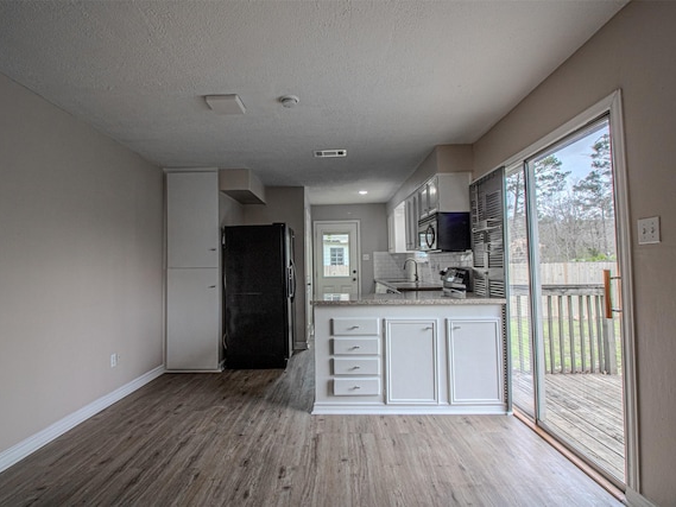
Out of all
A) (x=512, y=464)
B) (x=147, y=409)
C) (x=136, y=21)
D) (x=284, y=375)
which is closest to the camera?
(x=136, y=21)

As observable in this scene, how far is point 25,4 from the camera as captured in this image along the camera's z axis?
1576 millimetres

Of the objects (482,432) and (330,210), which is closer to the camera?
(482,432)

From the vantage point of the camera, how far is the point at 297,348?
5.08 m

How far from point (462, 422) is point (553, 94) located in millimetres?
2341

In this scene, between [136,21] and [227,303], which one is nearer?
[136,21]

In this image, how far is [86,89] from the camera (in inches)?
91.6

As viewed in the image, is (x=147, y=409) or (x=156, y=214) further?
(x=156, y=214)

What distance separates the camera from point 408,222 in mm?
4850

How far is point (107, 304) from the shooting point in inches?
123

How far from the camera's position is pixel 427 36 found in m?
1.84

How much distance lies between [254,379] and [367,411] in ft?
4.87

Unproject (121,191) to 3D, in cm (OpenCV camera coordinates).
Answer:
(-205, -58, 339)

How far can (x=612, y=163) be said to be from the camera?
5.78ft

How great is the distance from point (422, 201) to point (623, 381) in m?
2.66

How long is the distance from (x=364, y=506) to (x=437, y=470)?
540 millimetres

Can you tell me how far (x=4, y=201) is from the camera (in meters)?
2.14

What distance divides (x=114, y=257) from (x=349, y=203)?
4.23 m

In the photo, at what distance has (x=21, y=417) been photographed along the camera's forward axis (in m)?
2.25

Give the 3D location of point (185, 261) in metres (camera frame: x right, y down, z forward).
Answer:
(-1.77, 0.10, 4.16)

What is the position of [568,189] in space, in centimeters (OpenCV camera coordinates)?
(146, -40, 225)

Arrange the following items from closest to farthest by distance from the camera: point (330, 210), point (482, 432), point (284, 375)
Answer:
point (482, 432) → point (284, 375) → point (330, 210)

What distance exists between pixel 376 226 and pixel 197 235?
3.43 m
